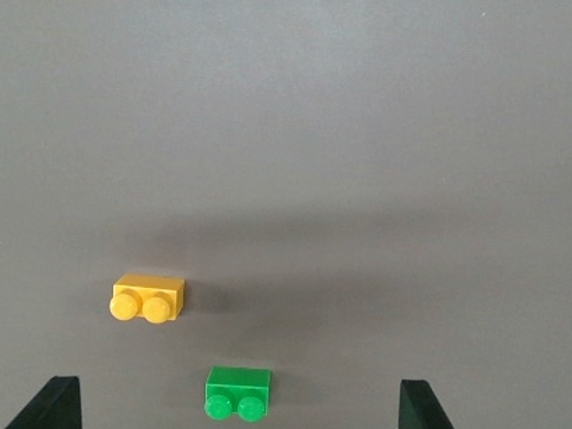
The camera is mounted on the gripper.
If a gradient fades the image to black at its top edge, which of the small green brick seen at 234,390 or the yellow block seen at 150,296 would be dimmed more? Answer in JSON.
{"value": "the yellow block"}

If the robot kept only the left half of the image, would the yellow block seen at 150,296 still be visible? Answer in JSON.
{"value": "yes"}

